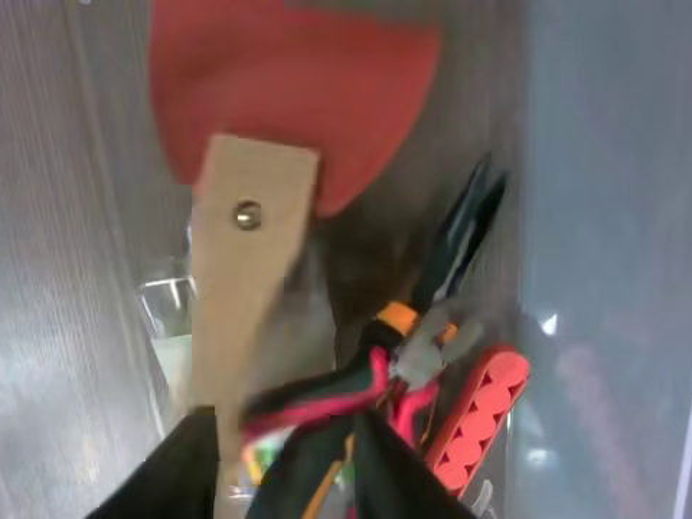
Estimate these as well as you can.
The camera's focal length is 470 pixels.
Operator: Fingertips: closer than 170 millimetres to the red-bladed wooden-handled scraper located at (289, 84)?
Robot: Yes.
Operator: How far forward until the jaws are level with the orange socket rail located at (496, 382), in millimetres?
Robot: 79 millimetres more.
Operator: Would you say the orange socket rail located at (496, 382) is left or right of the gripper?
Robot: Confirmed: right.
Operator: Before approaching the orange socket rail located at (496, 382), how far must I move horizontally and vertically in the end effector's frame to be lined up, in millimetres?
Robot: Shift 87 millimetres right and 53 millimetres down.
